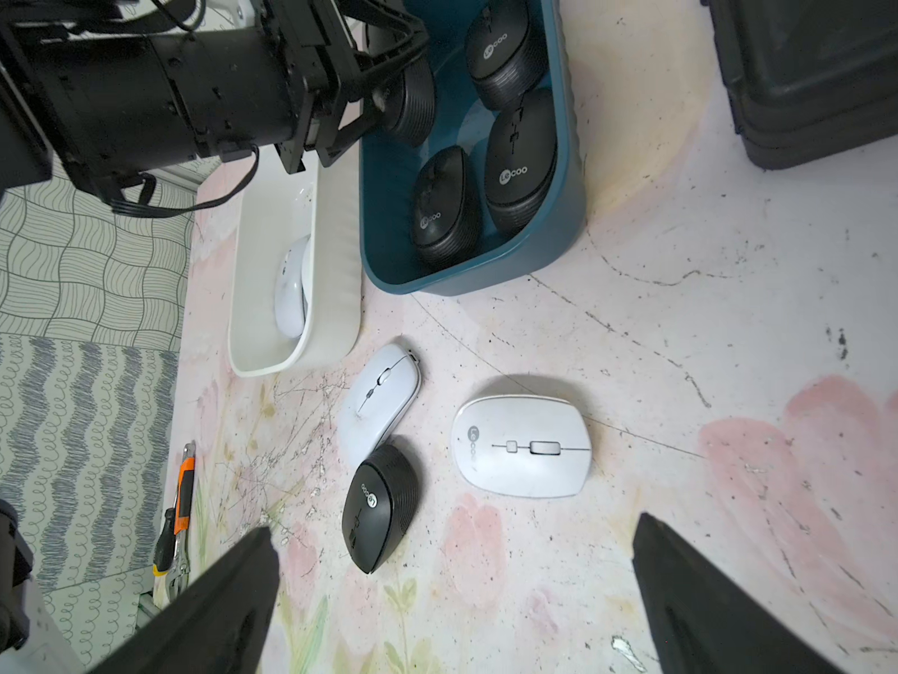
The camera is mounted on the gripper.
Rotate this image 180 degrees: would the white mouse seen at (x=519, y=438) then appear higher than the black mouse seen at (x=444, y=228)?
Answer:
Yes
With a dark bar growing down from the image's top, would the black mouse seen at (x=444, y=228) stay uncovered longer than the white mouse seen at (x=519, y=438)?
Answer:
No
